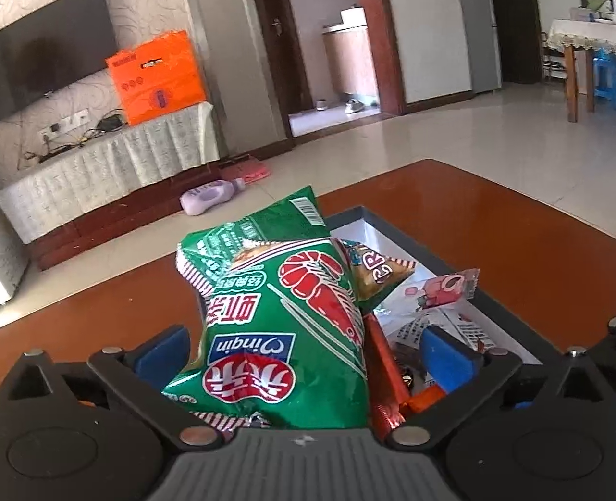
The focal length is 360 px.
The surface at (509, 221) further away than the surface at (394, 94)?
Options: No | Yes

No

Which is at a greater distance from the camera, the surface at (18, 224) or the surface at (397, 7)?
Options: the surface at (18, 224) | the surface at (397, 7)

the surface at (397, 7)

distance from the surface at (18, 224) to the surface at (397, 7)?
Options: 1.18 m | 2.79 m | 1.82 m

2.79 m

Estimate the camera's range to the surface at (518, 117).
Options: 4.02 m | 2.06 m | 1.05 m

2.06 m

